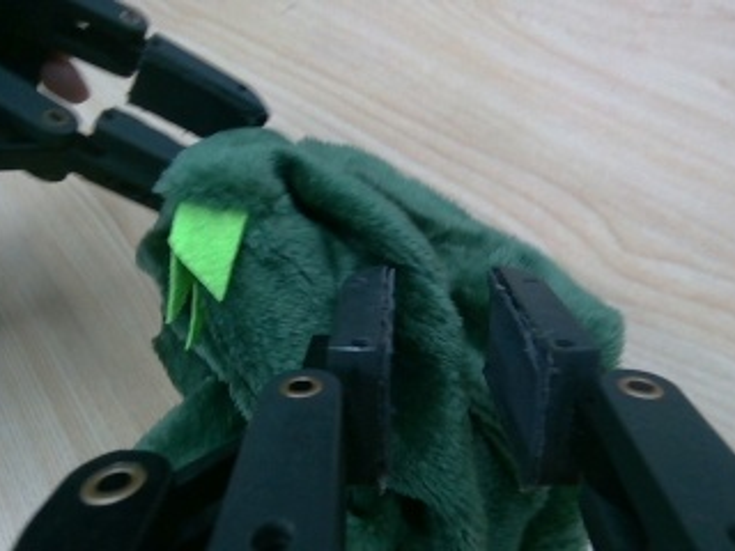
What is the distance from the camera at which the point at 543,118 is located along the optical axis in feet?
0.770

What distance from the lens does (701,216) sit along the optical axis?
18.5cm

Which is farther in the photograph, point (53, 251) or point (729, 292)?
point (53, 251)

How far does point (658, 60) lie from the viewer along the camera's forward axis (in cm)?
24.0

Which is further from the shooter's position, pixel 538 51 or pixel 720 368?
pixel 538 51

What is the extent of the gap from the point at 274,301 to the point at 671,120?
0.208 metres

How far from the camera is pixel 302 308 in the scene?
9.8cm

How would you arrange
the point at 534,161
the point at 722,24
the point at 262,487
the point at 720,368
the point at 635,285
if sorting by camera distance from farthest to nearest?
the point at 722,24 → the point at 534,161 → the point at 635,285 → the point at 720,368 → the point at 262,487

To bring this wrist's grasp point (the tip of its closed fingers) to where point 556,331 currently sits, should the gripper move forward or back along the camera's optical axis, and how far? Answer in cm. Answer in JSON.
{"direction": "back", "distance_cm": 3.6}

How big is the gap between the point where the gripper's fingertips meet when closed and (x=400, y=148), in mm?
151

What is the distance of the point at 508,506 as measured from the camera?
9.5cm

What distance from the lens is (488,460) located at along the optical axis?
0.095 meters

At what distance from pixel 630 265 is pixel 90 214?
0.265 meters

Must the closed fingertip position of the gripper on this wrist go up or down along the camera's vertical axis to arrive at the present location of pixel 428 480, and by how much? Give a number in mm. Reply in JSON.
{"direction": "down", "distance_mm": 29}

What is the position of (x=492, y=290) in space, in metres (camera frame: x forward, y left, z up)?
(0.098, -0.025, -0.003)

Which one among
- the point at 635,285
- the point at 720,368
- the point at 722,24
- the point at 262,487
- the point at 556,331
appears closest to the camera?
the point at 262,487

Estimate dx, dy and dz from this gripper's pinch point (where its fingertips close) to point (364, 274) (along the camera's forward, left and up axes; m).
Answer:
(-0.015, 0.016, 0.007)

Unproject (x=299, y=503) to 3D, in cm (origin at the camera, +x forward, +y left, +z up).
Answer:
(5.0, 0.7, -2.3)

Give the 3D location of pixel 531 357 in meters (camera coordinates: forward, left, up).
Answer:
(0.076, -0.026, -0.013)

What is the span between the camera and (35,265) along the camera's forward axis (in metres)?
0.262

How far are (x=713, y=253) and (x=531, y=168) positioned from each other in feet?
0.261

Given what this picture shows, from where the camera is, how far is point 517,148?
0.747 ft

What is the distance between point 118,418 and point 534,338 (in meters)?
0.178

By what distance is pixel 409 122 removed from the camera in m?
0.255

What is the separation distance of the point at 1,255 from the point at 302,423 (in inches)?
11.06

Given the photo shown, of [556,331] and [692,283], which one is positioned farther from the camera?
[692,283]

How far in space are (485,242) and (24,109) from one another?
0.116 metres
